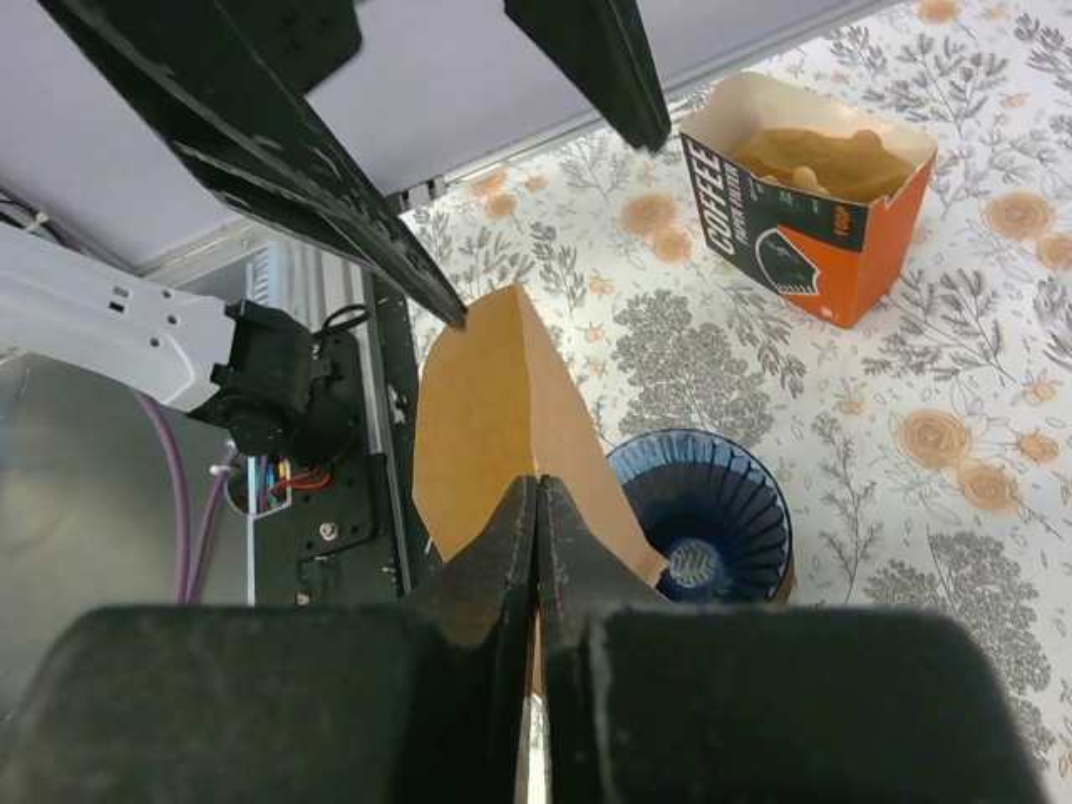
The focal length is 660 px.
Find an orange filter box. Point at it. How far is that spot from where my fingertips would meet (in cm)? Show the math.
Where the fingertips would meet: at (534, 494), depth ≈ 14.9 cm
Orange filter box: at (828, 252), depth ≈ 40.0 cm
Ahead = object depth - fingertip depth = 40.0 - 14.9 = 25.1 cm
Right of the fingertips ≈ 17.7 cm
Down from the fingertips ≈ -11.6 cm
Distance = √(ahead² + right² + down²) = √(25.1² + 17.7² + (-11.6)²) = 32.8 cm
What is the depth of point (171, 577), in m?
0.549
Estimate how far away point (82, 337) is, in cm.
36.0
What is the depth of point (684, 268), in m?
0.520
